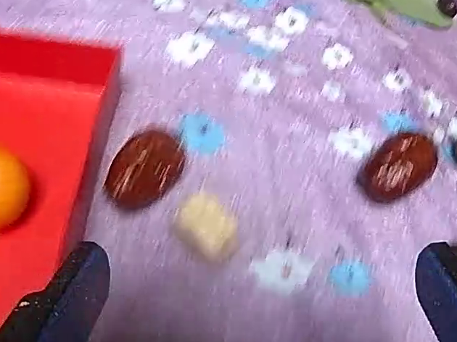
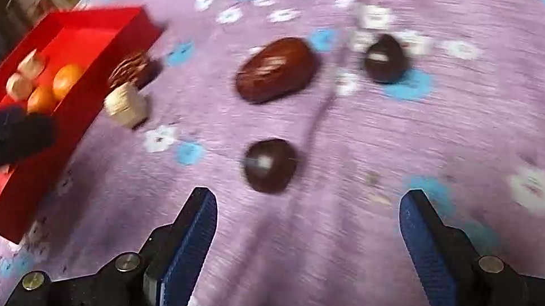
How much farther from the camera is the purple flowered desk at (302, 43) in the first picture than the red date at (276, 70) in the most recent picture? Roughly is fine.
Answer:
119mm
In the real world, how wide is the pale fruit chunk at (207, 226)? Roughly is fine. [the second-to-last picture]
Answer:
30mm
